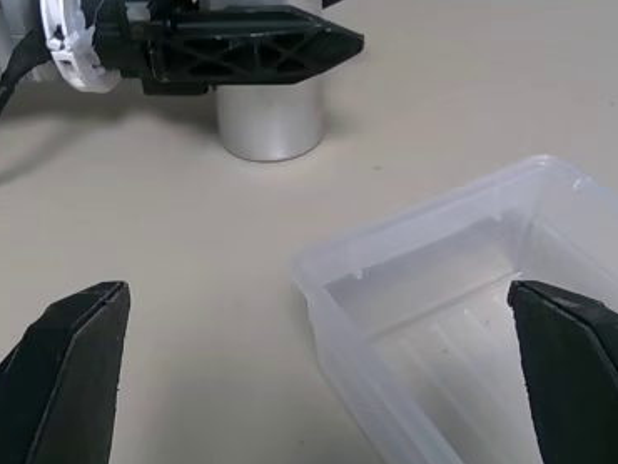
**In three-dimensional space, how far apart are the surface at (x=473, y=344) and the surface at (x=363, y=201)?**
Roughly 92 mm in a straight line.

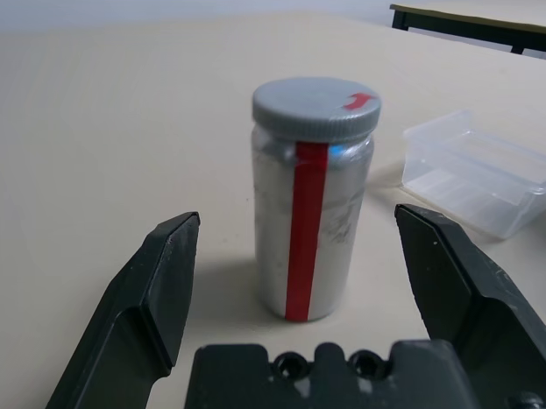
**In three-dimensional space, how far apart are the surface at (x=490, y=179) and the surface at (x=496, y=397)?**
Roughly 205 mm in a straight line.

